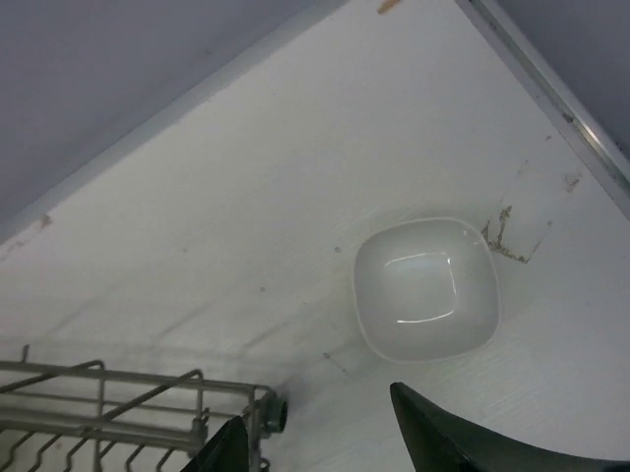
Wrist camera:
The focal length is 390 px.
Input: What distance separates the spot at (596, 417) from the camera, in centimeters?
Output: 31.1 centimeters.
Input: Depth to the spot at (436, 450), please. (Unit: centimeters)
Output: 8.4 centimeters.
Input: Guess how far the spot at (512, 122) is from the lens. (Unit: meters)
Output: 0.308 meters.
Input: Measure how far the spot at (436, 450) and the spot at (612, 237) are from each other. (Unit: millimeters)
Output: 304 millimeters.
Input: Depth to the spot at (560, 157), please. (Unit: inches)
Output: 12.0 inches.
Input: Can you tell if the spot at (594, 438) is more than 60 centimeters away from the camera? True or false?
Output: False.
